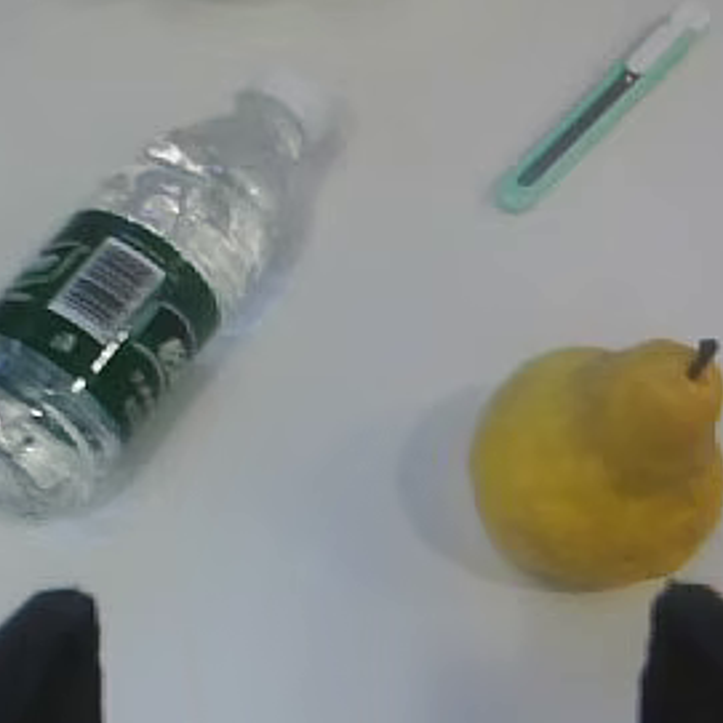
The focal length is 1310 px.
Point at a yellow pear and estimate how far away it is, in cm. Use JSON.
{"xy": [598, 470], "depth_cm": 35.9}
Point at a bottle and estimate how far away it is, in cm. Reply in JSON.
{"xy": [36, 404], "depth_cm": 37.6}
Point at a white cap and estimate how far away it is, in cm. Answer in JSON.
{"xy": [297, 92], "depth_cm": 45.7}
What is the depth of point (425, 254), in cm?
47.2
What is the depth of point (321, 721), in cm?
38.2
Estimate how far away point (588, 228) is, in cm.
47.9
